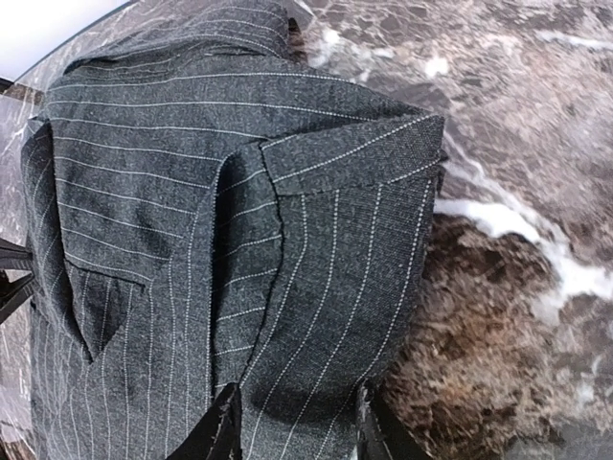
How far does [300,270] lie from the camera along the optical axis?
0.336ft

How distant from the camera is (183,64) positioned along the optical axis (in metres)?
0.134

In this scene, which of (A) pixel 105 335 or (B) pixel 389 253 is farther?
(A) pixel 105 335

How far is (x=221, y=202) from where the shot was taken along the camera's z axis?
0.383 feet

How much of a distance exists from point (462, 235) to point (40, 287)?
0.252 meters

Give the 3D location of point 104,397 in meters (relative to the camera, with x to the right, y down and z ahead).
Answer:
(-0.103, 0.089, 0.139)

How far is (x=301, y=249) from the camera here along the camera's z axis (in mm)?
103

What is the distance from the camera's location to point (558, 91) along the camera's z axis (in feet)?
0.247

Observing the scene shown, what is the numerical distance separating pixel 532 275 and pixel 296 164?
80mm

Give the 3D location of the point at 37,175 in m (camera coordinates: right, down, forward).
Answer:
(-0.172, -0.036, 0.168)

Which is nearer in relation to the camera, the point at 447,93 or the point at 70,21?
the point at 447,93

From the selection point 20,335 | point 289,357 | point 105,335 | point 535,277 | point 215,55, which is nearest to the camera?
point 535,277

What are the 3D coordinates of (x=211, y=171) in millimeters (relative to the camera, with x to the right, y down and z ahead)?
(-33, -23, 122)

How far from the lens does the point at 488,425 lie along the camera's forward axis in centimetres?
7.7

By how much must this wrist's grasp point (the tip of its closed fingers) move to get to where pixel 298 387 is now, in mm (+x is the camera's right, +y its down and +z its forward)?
(0, -1, 4)

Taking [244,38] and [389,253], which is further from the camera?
[244,38]

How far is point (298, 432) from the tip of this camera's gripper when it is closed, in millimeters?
18

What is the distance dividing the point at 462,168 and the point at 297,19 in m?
0.093

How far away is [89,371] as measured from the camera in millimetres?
143

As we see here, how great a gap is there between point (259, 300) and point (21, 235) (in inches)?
12.06

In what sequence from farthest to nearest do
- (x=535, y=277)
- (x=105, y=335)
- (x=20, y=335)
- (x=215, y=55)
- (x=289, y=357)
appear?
(x=20, y=335), (x=105, y=335), (x=215, y=55), (x=289, y=357), (x=535, y=277)

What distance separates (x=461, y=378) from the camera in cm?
8.4

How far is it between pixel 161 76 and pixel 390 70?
0.109m

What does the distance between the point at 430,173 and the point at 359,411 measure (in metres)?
0.073

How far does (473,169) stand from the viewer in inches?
3.46

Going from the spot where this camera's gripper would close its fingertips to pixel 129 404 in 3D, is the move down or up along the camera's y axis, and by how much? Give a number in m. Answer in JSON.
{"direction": "down", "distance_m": 0.035}

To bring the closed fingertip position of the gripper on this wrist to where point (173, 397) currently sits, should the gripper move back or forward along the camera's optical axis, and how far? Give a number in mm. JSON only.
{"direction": "forward", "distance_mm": 30}
